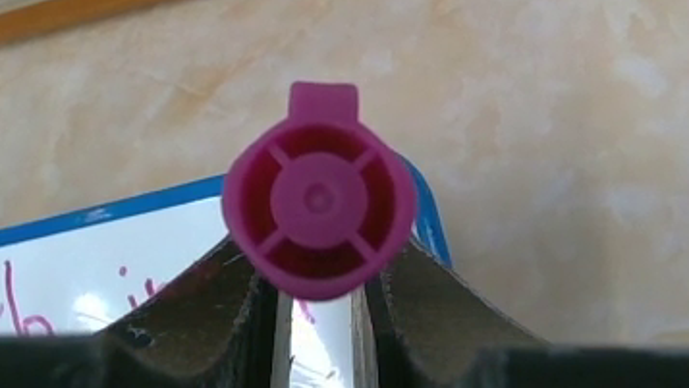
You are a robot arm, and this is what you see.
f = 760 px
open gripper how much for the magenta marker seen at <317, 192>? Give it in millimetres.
approx. 17 mm
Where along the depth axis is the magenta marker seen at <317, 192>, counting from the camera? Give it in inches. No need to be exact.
approx. 3 in
